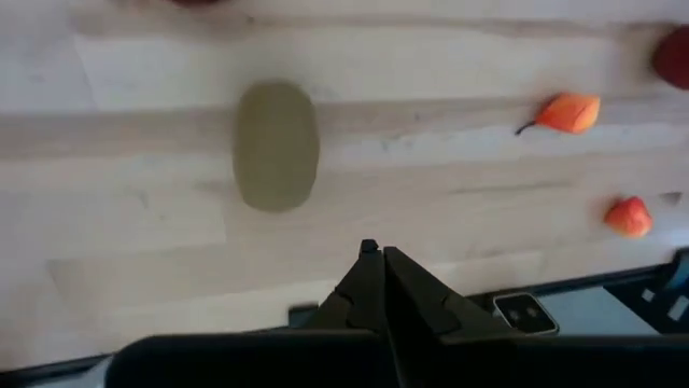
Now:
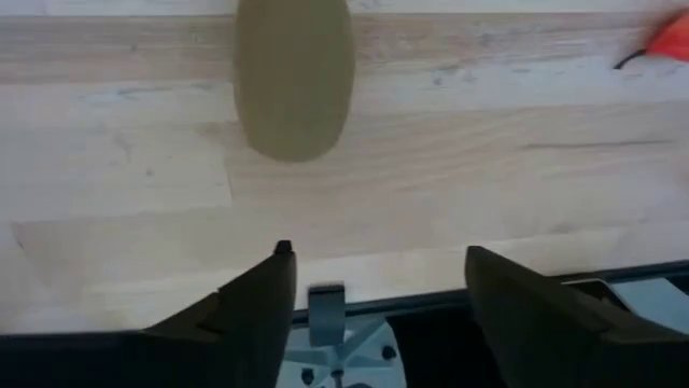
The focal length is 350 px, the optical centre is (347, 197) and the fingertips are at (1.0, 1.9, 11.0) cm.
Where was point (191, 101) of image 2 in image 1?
[199, 166]
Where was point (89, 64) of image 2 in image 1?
[124, 142]
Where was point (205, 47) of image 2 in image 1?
[212, 129]
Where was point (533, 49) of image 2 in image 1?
[454, 122]
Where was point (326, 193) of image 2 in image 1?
[301, 232]
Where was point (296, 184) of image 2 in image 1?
[278, 226]
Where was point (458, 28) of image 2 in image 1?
[397, 110]
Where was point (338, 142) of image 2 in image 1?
[310, 196]
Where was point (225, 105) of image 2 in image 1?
[225, 168]
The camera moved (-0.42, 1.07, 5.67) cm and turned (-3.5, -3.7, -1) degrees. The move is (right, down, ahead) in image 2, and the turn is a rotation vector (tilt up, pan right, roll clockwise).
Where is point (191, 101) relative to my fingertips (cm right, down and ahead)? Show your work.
In image 1: (199, 166)
Lens distortion: small
Corrected for the turn = (199, 166) rotated by (3.5, 3.7, 1) degrees = (225, 143)
Shift in y = 143 - 101 = 42 px
Pixels from centre = 143 - 197 = -54 px
Depth = (focal length * move down - pixels from centre * move ahead) / shift = (350 * 1.07 - (-54) * 5.67) / 42 = (374.5 - (-306.18)) / 42 = 680.68 / 42 = 16.2 cm
Right of the camera = (x - centre x) * depth / focal length = (191 - 347) * 16.2 / 350 = -7.2 cm
Down from the camera = (y - centre y) * depth / focal length = (101 - 197) * 16.2 / 350 = -4.4 cm
Offset = (right, down, depth) - fingertips = (-7.2, -4.4, 16.2) - (1.0, 1.9, 11.0) = (-8.2, -6.3, 5.2) cm
Between the fingers? no
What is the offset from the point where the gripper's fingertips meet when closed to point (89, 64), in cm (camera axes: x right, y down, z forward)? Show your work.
In image 1: (124, 142)
Lens distortion: small
Corrected for the turn = (124, 142) rotated by (3.5, 3.7, 1) degrees = (153, 119)
Shift in x = 153 - 89 = 64 px
Pixels from centre = 153 - 347 = -194 px
Depth = (focal length * move right - pixels from centre * move ahead) / shift = (350 * (-0.42) - (-194) * 5.67) / 64 = (-147 - (-1099.98)) / 64 = 952.98 / 64 = 14.9 cm
Right of the camera ≈ -11.1 cm
Down from the camera ≈ -5.8 cm
Offset = (right, down, depth) - fingertips = (-11.1, -5.8, 14.9) - (1.0, 1.9, 11.0) = (-12.1, -7.7, 3.9) cm
Between the fingers? no
